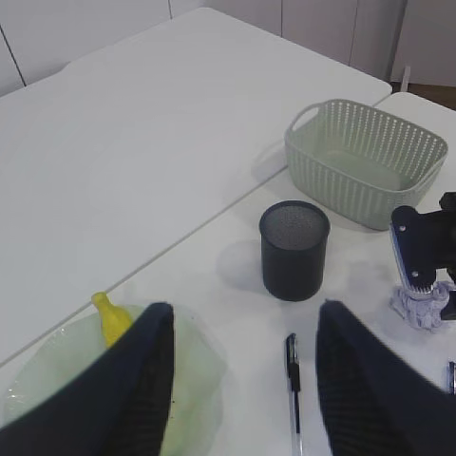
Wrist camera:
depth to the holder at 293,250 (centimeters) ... 52.3
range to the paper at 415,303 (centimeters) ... 54.6
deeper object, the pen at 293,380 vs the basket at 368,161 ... basket
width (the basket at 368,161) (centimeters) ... 21.4
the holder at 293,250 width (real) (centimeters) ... 7.4
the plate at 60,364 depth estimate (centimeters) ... 52.0
